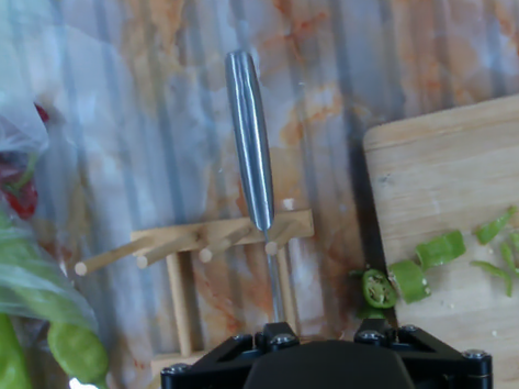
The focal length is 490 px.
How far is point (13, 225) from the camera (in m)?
0.40
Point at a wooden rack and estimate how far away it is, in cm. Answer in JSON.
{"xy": [196, 239], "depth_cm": 41.6}
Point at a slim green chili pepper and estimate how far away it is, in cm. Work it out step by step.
Location: (444, 247)
Edge pixels: (419, 258), (464, 242)
Apparent span = sqrt((464 - 419)^2 + (258 - 242)^2) = 48 px
Actual span ≈ 3.6 cm
Distance from the camera = focal length * actual span / apparent span = 490 * 3.6 / 48 = 36.8 cm
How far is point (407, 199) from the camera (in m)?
0.40
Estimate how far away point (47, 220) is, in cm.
45.5
